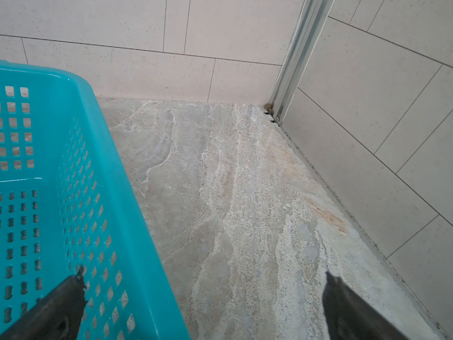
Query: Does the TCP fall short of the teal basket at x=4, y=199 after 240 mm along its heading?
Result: no
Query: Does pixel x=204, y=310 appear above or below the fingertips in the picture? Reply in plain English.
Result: In the picture, pixel x=204, y=310 is below the fingertips.
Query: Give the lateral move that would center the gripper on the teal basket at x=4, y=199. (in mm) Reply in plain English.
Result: To line the gripper up with the teal basket at x=4, y=199, it needs to move 190 mm to the left.
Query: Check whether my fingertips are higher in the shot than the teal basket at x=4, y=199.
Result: No.
